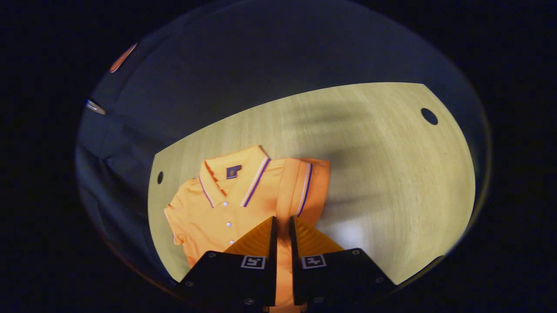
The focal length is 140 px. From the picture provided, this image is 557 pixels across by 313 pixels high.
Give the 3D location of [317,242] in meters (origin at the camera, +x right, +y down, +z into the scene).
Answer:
(0.029, 0.070, 0.085)

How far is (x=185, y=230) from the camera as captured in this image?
0.246 meters

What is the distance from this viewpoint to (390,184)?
16.7 centimetres

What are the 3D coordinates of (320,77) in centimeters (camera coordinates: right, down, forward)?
(8.9, -20.3, 24.3)

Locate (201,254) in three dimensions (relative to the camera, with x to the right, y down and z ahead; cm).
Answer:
(-17.7, 24.2, 20.9)

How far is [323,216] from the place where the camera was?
0.613 ft

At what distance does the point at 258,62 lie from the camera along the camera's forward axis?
0.191 metres

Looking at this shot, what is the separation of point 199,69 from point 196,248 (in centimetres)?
42.6

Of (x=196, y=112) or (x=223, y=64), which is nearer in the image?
(x=223, y=64)

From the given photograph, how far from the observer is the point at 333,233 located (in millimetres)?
171

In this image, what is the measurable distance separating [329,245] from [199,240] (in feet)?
0.954

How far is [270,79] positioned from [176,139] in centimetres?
39.5

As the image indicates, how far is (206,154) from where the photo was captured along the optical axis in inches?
12.44

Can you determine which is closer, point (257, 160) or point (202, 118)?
point (257, 160)

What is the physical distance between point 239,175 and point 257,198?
0.059 metres

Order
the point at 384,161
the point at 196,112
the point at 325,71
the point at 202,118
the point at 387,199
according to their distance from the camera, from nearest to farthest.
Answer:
the point at 387,199 → the point at 384,161 → the point at 325,71 → the point at 196,112 → the point at 202,118

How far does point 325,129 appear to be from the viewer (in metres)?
0.240

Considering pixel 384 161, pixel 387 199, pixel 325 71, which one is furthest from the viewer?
pixel 325 71

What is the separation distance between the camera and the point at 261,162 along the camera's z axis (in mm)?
241

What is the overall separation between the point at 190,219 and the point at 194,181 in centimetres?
10.5

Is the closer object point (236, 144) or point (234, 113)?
point (236, 144)

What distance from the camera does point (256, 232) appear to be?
10.5 centimetres

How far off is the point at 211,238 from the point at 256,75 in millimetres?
383
